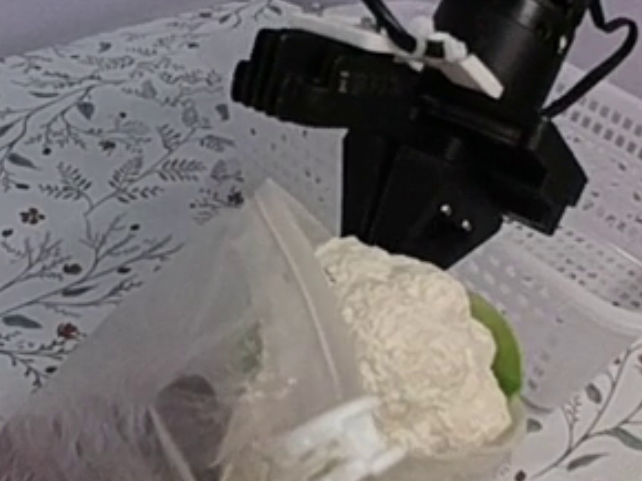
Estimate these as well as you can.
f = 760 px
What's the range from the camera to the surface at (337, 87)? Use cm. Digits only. 20.7
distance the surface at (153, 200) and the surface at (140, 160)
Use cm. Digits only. 5.1
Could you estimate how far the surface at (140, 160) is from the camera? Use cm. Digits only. 54.6
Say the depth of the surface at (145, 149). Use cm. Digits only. 56.1
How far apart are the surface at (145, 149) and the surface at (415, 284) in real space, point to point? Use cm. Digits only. 39.2
